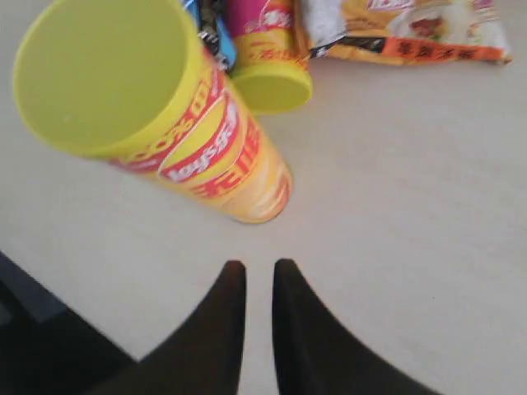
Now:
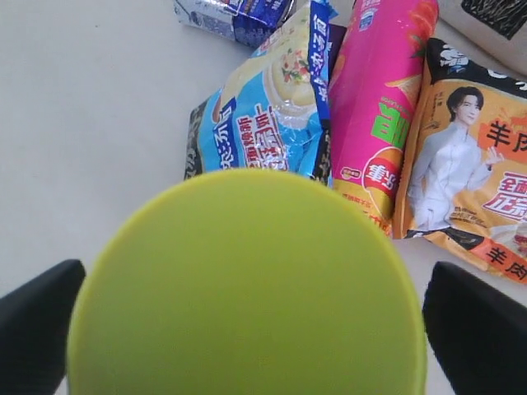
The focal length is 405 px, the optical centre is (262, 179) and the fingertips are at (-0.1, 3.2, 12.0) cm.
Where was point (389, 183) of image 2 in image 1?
[285, 23]
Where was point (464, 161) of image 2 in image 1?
out of view
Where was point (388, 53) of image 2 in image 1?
out of view
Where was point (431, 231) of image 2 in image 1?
[329, 44]
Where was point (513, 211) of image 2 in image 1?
[392, 4]
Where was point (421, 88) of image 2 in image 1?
out of view
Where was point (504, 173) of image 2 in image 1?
out of view
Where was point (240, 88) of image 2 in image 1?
out of view
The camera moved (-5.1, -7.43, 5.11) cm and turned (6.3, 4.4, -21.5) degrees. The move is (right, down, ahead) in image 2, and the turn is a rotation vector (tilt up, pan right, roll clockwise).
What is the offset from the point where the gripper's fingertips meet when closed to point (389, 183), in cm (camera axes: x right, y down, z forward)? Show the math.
In image 1: (285, 23)
Lens distortion: small
Without the rotation = (285, 23) rotated by (-6.3, -4.4, 21.5) degrees = (300, 85)
Disparity in y = 85 − 183 = -98 px
Pixels from centre = 85 − 179 = -94 px
Depth = (focal length × move down − pixels from centre × move ahead) ÷ disparity = (405 × (-7.43) − (-94) × 5.11) ÷ (-98) = (-3009.15 − (-480.34)) ÷ (-98) = -2528.81 ÷ (-98) = 25.8 cm
Right of the camera = (x − centre x) × depth ÷ focal length = (389 − 262) × 25.8 ÷ 405 = 8.1 cm
Down from the camera = (y − centre y) × depth ÷ focal length = (183 − 179) × 25.8 ÷ 405 = 0.3 cm
Offset = (right, down, depth) − fingertips = (8.1, 0.3, 25.8) − (-0.1, 3.2, 12.0) = (8.2, -2.9, 13.8) cm
Would the fingertips close on that exact spot? no
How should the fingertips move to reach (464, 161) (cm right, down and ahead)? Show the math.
In image 1: out of view, so can't triangulate
Depth by eye ≈ 24.7 cm
Right of the camera = (x − centre x) × depth ÷ focal length = (464 − 262) × 24.7 ÷ 405 = 12.3 cm
Down from the camera = (y − centre y) × depth ÷ focal length = (161 − 179) × 24.7 ÷ 405 = -1.1 cm
Offset = (right, down, depth) − fingertips = (12.3, -1.1, 24.7) − (-0.1, 3.2, 12.0) = (12.4, -4.3, 12.7) cm
Would the fingertips close on that exact spot? no
